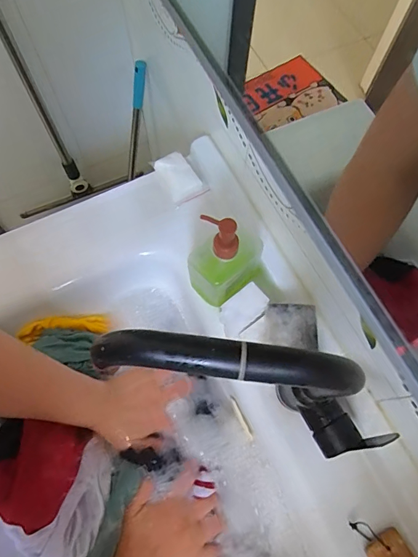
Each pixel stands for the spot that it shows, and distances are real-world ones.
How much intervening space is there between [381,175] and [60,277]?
40.8 centimetres

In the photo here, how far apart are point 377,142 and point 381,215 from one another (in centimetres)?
9.0

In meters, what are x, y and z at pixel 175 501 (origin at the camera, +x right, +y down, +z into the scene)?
(-0.041, 0.265, 0.484)

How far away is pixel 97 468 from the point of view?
1.549 ft

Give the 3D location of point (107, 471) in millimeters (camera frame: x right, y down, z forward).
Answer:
(-123, 230, 478)

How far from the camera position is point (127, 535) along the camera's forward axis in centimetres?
45.2

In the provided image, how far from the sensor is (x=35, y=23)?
2.269ft

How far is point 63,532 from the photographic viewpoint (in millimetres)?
441

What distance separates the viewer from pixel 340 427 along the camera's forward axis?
398mm

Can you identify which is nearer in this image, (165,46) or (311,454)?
(311,454)

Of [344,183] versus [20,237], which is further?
[20,237]

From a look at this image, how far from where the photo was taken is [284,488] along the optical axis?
18.41 inches

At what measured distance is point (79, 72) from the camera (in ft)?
2.84

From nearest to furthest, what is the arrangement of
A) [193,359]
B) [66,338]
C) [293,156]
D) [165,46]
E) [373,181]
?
1. [193,359]
2. [373,181]
3. [66,338]
4. [293,156]
5. [165,46]

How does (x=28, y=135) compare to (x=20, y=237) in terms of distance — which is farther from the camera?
(x=28, y=135)

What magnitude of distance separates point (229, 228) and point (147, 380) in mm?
252

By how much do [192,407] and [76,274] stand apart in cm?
23.7

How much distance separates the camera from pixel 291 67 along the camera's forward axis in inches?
68.32

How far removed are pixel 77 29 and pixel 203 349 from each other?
2.587 ft

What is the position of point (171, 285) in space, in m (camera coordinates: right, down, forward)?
(-0.053, 0.009, 0.551)

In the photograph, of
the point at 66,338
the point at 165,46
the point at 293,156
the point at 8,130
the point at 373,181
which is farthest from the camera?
the point at 8,130

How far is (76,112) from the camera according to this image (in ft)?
3.17

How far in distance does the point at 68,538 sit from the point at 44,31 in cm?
82.6
